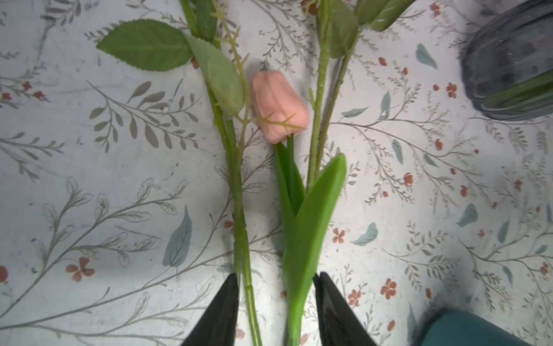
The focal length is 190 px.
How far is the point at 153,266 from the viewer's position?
0.388ft

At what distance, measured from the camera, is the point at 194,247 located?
126 millimetres

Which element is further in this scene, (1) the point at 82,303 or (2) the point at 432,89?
(2) the point at 432,89

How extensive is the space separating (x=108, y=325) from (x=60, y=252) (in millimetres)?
47

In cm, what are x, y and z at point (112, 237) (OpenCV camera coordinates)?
(-9.6, 3.5, 11.3)

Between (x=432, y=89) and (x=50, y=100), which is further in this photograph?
(x=432, y=89)

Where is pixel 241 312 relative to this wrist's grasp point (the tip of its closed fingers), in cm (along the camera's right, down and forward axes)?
(-2.4, 3.8, 3.7)

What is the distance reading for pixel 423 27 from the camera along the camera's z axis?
19.7 cm

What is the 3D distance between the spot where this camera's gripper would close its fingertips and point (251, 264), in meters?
0.04

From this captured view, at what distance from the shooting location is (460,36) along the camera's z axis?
0.21m

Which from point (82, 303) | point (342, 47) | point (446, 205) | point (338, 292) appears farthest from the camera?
point (446, 205)

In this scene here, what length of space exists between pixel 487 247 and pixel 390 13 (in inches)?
9.65

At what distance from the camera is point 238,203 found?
13.5 cm

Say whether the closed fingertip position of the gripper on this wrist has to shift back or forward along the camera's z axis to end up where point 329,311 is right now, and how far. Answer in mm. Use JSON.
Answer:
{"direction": "back", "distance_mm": 23}

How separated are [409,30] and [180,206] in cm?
25.3

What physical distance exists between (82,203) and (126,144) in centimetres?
3.8

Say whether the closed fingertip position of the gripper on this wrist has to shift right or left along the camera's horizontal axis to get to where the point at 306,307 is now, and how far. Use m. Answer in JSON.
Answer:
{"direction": "right", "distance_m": 0.023}

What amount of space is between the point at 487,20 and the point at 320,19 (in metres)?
0.23

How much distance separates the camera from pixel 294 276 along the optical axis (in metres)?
0.12

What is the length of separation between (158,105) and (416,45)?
23.8cm

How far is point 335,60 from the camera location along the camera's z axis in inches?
6.44

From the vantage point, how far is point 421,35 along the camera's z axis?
195 millimetres

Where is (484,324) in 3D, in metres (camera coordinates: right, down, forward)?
(0.173, 0.118, 0.161)

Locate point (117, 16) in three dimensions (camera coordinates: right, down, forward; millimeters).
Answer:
(-98, -90, 119)

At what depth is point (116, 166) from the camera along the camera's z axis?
0.12 meters

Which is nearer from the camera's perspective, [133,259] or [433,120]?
[133,259]

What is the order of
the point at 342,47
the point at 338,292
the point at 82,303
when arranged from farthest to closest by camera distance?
1. the point at 342,47
2. the point at 82,303
3. the point at 338,292
